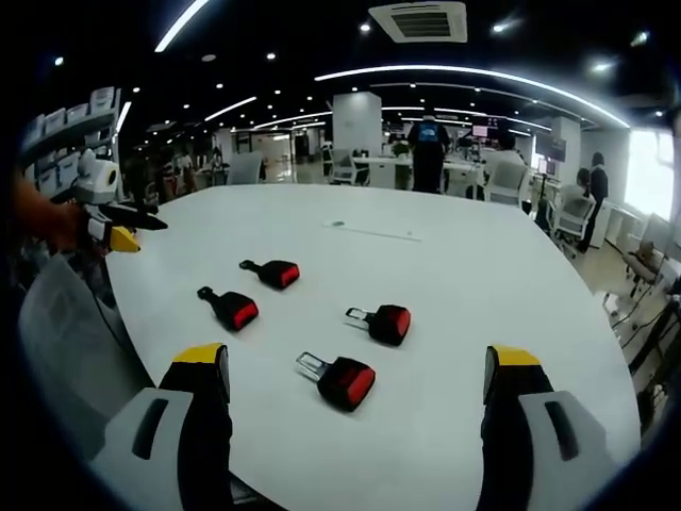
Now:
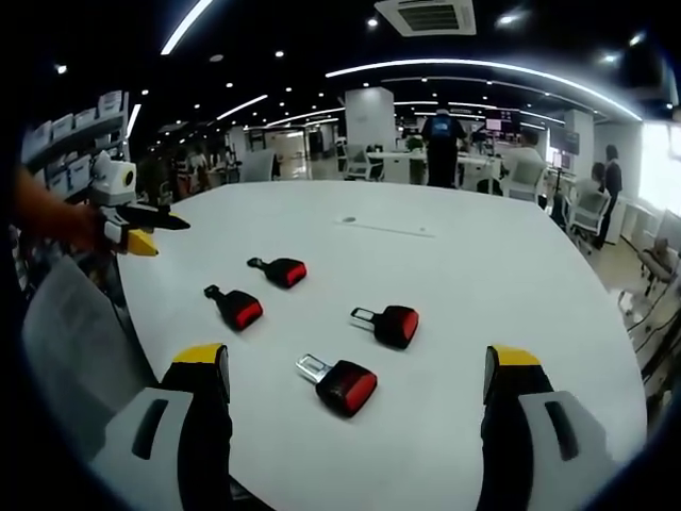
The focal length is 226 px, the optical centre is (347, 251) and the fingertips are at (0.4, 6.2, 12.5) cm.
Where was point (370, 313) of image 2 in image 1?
[364, 312]
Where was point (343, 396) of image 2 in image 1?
[343, 392]
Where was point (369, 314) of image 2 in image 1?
[363, 313]
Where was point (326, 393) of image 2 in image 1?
[327, 389]
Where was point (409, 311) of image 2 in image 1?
[401, 310]
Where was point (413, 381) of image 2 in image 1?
[409, 376]
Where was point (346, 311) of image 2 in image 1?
[340, 311]
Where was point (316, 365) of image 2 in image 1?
[314, 363]
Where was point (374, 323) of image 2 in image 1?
[368, 321]
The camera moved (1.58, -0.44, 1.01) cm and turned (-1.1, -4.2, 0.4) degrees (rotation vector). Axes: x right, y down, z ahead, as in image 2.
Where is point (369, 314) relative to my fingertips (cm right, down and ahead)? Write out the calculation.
Match in image 1: (363, 313)
Lens distortion: small
With the camera's turn undone = (363, 313) rotated by (1.1, 4.2, -0.4) degrees = (380, 309)
Disparity in x = 380 − 369 = 11 px
Pixels from centre = 380 − 347 = 33 px
Depth = (focal length × move right − pixels from centre × move ahead) ÷ disparity = (226 × 1.58 − 33 × 1.01) ÷ 11 = (357.08 − 33.33) ÷ 11 = 323.75 ÷ 11 = 29.4 cm
Right of the camera ≈ 3.0 cm
Down from the camera ≈ 8.4 cm
Offset = (right, down, depth) − fingertips = (3.0, 8.4, 29.4) − (0.4, 6.2, 12.5) = (2.6, 2.2, 16.9) cm
Between the fingers? no
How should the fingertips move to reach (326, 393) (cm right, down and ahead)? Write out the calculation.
Match in image 1: (327, 389)
Lens distortion: large, but it mostly cancels out here
With the camera's turn undone = (327, 389) rotated by (1.1, 4.2, -0.4) degrees = (345, 383)
Disparity in x = 345 − 326 = 19 px
Pixels from centre = 345 − 347 = -2 px
Depth = (focal length × move right − pixels from centre × move ahead) ÷ disparity = (226 × 1.58 − (-2) × 1.01) ÷ 19 = (357.08 − (-2.02)) ÷ 19 = 359.1 ÷ 19 = 18.9 cm
Right of the camera ≈ -2.1 cm
Down from the camera ≈ 13.8 cm
Offset = (right, down, depth) − fingertips = (-2.1, 13.8, 18.9) − (0.4, 6.2, 12.5) = (-2.5, 7.6, 6.4) cm
Between the fingers? no
